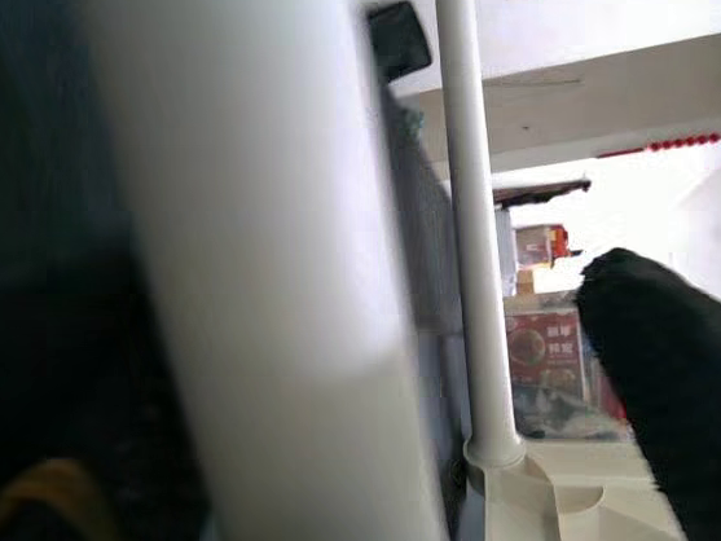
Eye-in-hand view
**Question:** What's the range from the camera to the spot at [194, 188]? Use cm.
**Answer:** Maybe 8.3 centimetres.

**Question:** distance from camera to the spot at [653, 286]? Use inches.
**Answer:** 3.0 inches or so.

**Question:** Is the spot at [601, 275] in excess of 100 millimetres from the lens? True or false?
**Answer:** False

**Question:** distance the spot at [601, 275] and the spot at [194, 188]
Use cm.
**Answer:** Around 6.7 centimetres, point to point.

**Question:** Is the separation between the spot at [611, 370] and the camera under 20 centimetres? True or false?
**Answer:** True

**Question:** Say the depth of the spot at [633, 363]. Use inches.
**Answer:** 3.0 inches from the camera.

